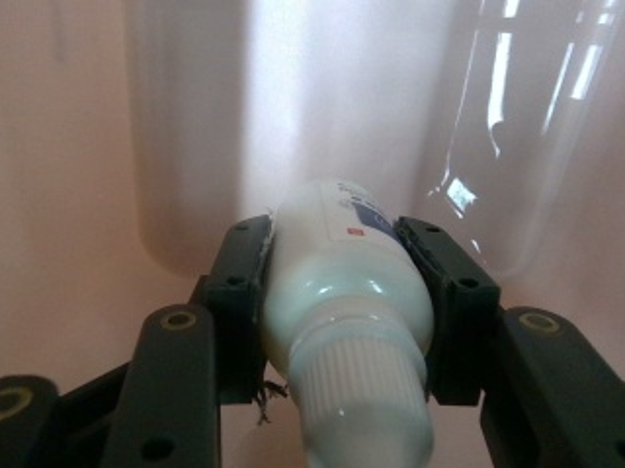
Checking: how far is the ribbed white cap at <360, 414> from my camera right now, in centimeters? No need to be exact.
6cm
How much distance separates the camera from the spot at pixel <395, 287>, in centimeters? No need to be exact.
8cm
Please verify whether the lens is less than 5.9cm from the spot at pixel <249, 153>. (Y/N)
N
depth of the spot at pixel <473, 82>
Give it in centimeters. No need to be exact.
13cm
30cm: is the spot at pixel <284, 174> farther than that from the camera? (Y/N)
N
